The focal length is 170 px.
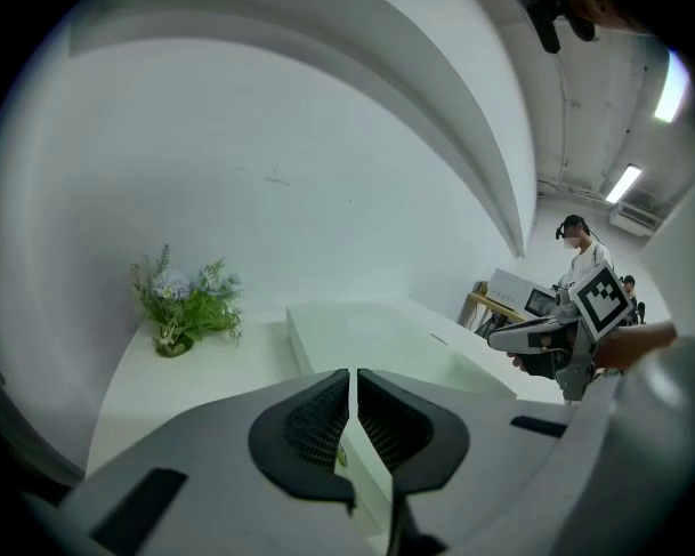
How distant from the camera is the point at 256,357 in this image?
23.5cm

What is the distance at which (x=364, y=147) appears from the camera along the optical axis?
0.37 meters

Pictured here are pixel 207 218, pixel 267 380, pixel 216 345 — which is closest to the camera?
pixel 267 380

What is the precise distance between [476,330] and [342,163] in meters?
2.67

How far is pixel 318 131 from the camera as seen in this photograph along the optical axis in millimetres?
304

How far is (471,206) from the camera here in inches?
30.31

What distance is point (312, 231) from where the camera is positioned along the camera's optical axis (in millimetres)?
378

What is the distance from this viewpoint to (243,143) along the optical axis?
9.56 inches

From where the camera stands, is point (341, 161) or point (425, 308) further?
point (425, 308)

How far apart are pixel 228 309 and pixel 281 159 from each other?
321mm

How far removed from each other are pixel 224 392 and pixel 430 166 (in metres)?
0.78

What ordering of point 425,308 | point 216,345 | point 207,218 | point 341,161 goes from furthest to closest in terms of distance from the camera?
point 425,308 → point 341,161 → point 207,218 → point 216,345

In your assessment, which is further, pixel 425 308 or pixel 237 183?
pixel 425 308

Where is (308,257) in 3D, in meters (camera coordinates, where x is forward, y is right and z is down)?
(0.394, -0.091, -0.048)

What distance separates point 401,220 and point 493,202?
108.7 centimetres

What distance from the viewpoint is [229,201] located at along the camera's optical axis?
0.27m

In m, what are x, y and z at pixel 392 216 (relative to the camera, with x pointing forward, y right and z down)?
(0.491, 0.133, -0.187)

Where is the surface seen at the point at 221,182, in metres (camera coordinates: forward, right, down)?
(0.249, -0.227, -0.173)

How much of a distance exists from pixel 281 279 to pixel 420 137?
605mm

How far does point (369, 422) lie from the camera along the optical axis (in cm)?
8.5

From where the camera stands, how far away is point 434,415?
5.1 centimetres

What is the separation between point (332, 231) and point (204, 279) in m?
0.28

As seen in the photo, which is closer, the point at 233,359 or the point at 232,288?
the point at 233,359
